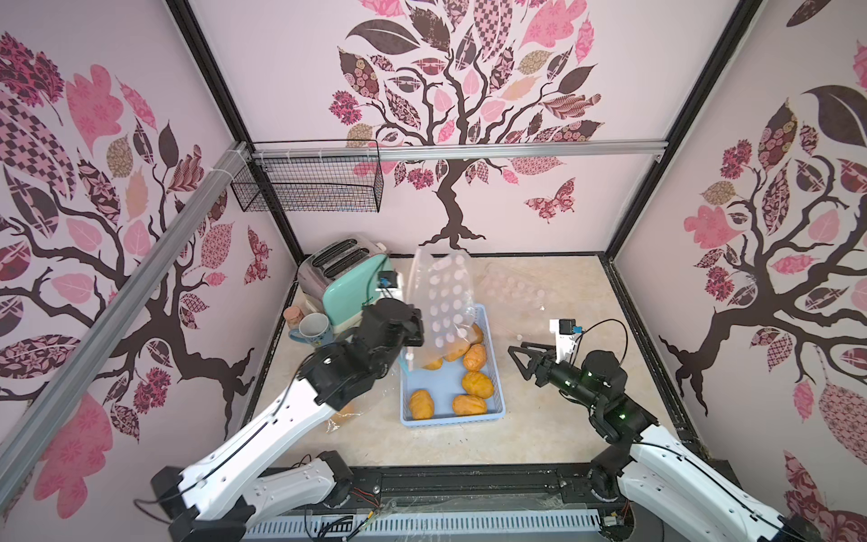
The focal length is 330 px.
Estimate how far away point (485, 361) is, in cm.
94.2
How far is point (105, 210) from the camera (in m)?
0.548
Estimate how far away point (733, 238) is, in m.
0.759
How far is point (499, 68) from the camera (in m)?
0.802
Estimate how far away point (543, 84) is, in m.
0.829
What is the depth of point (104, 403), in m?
0.548
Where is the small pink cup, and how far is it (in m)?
(293, 315), 0.927 m
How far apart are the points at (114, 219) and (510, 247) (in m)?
1.067
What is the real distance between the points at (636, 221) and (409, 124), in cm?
82.5
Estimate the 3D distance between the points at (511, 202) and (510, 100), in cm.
33.7
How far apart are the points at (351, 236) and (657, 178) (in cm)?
95.7
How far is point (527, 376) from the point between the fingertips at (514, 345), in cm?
9.1
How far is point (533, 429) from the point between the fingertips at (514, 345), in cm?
26.0
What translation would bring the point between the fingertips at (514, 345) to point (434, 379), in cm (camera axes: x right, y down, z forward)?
-18.7, 12.3, 15.9
